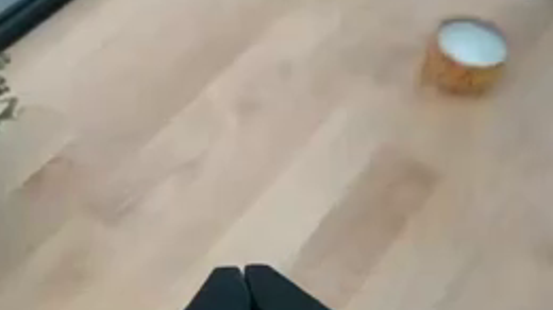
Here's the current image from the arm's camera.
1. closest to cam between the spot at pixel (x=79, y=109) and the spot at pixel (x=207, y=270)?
spot at pixel (x=207, y=270)
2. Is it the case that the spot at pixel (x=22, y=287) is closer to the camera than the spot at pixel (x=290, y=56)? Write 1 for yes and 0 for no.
1
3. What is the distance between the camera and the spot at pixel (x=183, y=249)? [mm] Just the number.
472
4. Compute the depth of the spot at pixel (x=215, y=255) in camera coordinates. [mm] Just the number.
471
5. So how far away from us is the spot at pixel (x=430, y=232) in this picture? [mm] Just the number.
504
